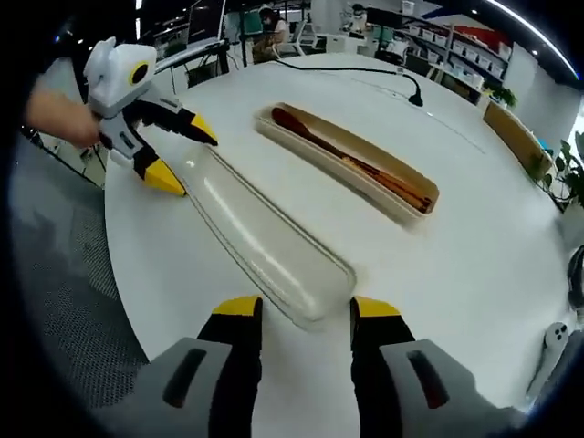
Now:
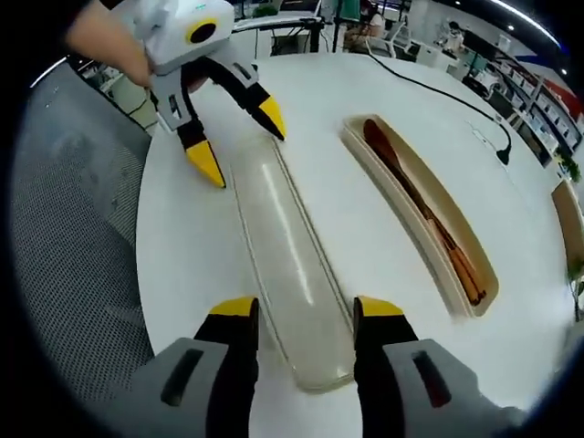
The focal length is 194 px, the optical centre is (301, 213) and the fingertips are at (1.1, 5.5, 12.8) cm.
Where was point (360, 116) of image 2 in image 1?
[267, 107]
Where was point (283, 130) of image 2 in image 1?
[214, 136]
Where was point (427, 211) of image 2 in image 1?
[343, 155]
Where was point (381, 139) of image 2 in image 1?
[290, 119]
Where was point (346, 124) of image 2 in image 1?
[258, 117]
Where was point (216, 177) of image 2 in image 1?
[176, 185]
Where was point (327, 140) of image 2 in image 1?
[248, 135]
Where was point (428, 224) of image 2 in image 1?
[348, 163]
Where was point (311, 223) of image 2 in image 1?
[267, 198]
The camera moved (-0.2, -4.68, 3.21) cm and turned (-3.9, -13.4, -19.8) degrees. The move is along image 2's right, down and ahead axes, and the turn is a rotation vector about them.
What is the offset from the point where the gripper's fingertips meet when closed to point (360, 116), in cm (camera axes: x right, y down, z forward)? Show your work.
In image 1: (267, 107)
Lens distortion: too large to triangulate
Depth by eye ≈ 20.2 cm
Right of the camera ≈ 7.1 cm
Down from the camera ≈ -11.6 cm
From the fingertips = (right, down, depth) - fingertips = (7.1, -11.6, 20.2) - (1.1, 5.5, 12.8) = (6.0, -17.1, 7.4) cm
Between the fingers? no
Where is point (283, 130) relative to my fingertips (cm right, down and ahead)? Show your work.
In image 1: (214, 136)
Lens distortion: too large to triangulate
Depth by eye ≈ 19.3 cm
Right of the camera ≈ -1.9 cm
Down from the camera ≈ -8.8 cm
From the fingertips = (right, down, depth) - fingertips = (-1.9, -8.8, 19.3) - (1.1, 5.5, 12.8) = (-3.0, -14.3, 6.5) cm
Between the fingers? no
